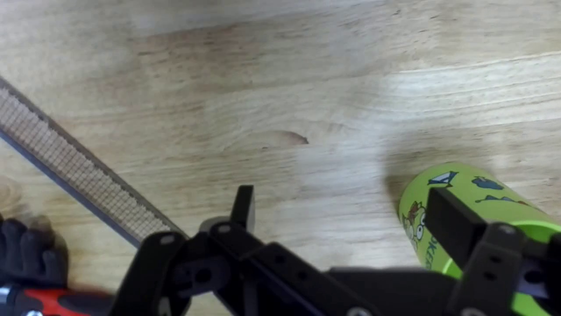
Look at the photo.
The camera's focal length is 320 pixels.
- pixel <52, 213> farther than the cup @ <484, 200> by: 111 millimetres
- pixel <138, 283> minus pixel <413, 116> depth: -169 millimetres
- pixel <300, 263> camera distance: 91 millimetres
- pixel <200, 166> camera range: 285 millimetres
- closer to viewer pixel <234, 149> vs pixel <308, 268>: Pixel <308, 268>
